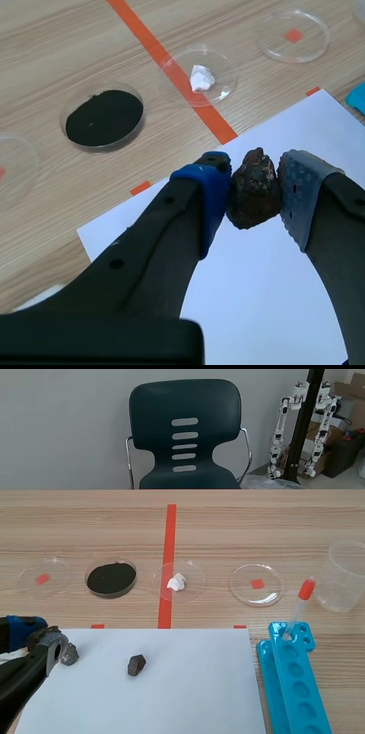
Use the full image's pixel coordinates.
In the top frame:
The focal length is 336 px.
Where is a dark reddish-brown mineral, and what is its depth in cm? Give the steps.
Pixel: (253, 189)
Opposite edges: (242, 163), (260, 223)
Size in the image = √((260 - 242)² + (223 - 163)²) = 63 px
Physical size ≈ 2.6 cm
Distance from the camera = focal length · physical size / size in the image = 336 · 2.6 / 63 = 13.9 cm
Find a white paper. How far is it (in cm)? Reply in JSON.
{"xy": [247, 297], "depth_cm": 26.8}
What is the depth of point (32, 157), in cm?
33.8
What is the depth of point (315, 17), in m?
0.44
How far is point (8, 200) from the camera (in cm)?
31.4
